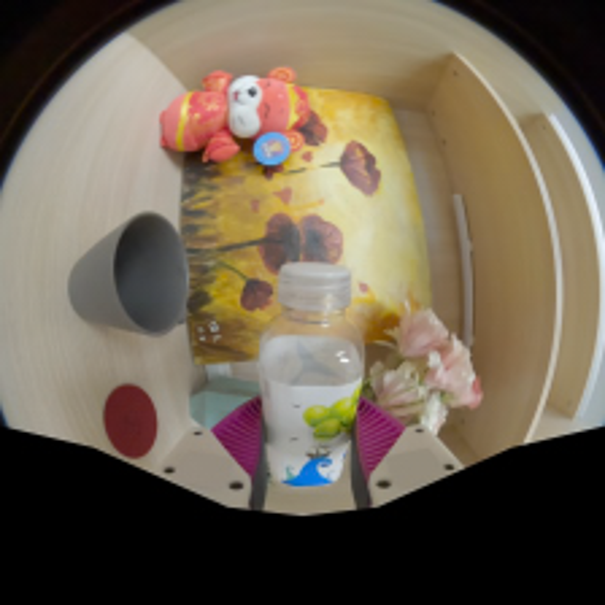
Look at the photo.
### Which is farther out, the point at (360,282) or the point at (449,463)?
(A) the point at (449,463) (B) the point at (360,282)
B

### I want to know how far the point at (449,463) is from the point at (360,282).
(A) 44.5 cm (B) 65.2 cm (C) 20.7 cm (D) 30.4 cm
D

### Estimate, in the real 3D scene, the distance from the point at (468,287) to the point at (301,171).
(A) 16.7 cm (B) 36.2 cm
B

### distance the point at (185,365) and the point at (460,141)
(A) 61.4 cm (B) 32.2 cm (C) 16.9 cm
A

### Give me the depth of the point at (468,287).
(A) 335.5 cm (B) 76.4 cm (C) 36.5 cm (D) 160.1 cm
C

